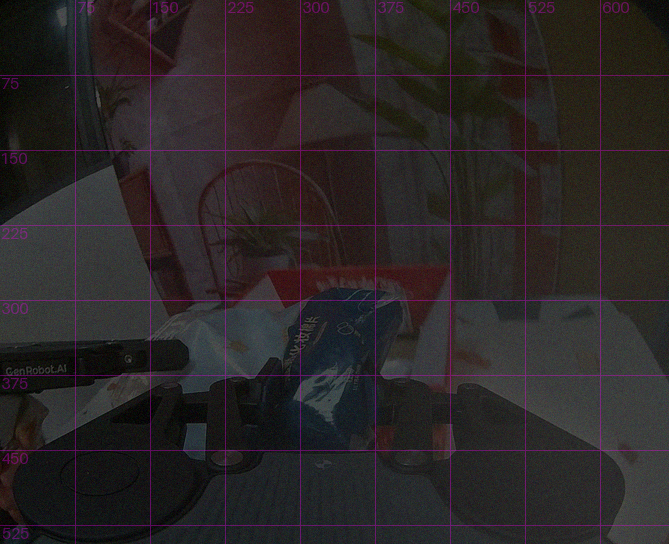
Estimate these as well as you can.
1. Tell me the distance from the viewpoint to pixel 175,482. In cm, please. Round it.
4 cm
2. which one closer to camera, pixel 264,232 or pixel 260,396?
Pixel 260,396
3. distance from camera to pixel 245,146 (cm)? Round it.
69 cm
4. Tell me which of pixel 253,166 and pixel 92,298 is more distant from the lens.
Pixel 92,298
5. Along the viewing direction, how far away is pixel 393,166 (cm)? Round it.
61 cm
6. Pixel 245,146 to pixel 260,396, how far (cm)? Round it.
74 cm
